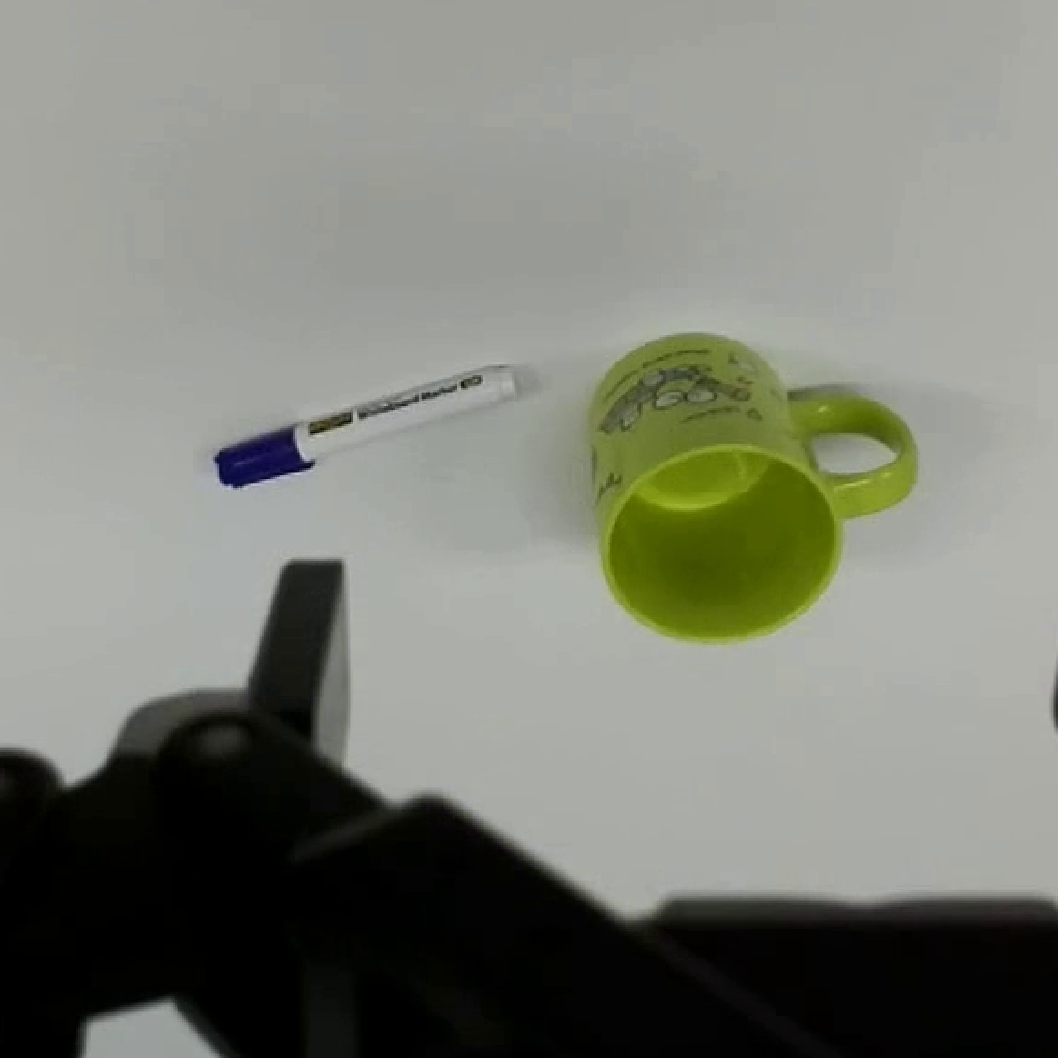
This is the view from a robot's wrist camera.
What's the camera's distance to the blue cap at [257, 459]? around 56.0 centimetres
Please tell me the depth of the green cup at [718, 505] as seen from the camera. around 56.1 centimetres
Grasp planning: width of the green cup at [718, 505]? around 10.2 centimetres
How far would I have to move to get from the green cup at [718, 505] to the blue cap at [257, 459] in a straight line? around 19.4 centimetres
